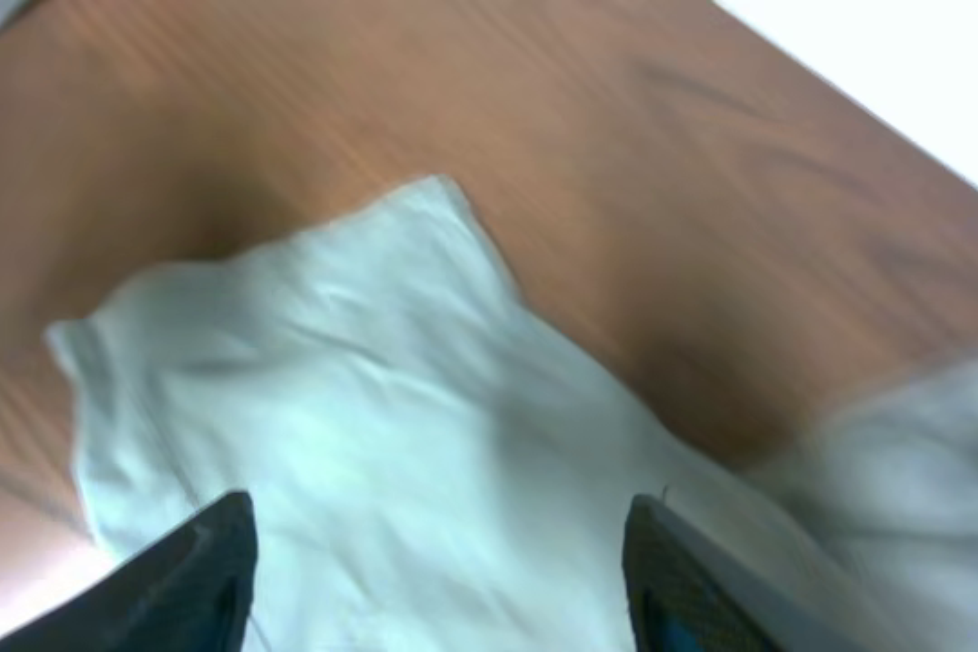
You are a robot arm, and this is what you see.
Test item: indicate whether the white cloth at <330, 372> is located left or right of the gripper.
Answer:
left
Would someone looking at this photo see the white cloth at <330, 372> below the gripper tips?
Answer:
no
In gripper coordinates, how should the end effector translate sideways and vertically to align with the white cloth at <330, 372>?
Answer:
left: 5.9 centimetres and down: 8.2 centimetres
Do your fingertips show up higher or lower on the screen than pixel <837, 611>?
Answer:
higher
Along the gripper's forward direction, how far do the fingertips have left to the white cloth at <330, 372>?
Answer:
20.0 centimetres
